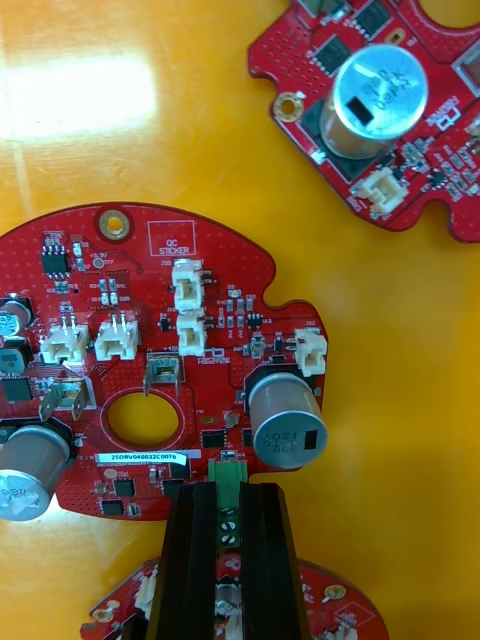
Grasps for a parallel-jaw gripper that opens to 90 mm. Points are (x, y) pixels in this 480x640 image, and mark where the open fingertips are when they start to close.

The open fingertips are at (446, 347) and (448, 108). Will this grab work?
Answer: No

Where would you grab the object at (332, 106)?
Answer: [[265, 162], [452, 138]]

